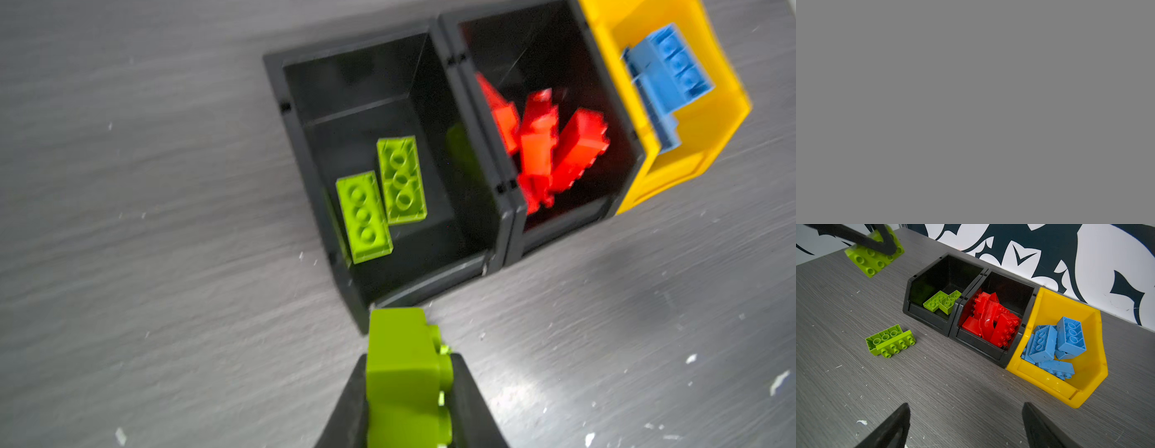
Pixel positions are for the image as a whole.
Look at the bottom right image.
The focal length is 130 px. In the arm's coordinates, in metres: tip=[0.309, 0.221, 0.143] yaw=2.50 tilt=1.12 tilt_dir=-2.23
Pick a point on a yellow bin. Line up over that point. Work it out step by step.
Yellow bin: at (1048, 381)
Spot straight below the gripper: (967, 424)
Offset right in the image: about 0.125 m
Offset up in the image: about 0.051 m
Image right, in the arm's axes = (cos(yaw), sin(yaw)) = (cos(2.50), sin(2.50)) = (-0.801, 0.598)
Image up, in the arm's axes = (-sin(yaw), cos(yaw)) = (-0.598, -0.801)
Move = offset right * image right + offset up * image up = 0.125 * (-0.801, 0.598) + 0.051 * (-0.598, -0.801) = (-0.131, 0.034) m
Goal = tip + move = (0.309, 0.221) + (-0.131, 0.034) = (0.178, 0.255) m
Distance to move = sqrt((-0.131)^2 + 0.034^2) = 0.135 m
Lined up before the move (within 0.02 m)? 0.135 >= 0.02, so no
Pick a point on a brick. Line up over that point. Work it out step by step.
Brick: at (873, 260)
Spot straight below the gripper: (967, 424)
Offset right in the image: about -0.121 m
Offset up in the image: about 0.144 m
Image right, in the arm's axes = (cos(yaw), sin(yaw)) = (cos(2.50), sin(2.50)) = (-0.801, 0.598)
Image up, in the arm's axes = (-sin(yaw), cos(yaw)) = (-0.598, -0.801)
Move = offset right * image right + offset up * image up = -0.121 * (-0.801, 0.598) + 0.144 * (-0.598, -0.801) = (0.011, -0.188) m
Goal = tip + move = (0.309, 0.221) + (0.011, -0.188) = (0.320, 0.033) m
Distance to move = sqrt(0.011^2 + (-0.188)^2) = 0.188 m
Lined up before the move (within 0.02 m)? 0.188 >= 0.02, so no
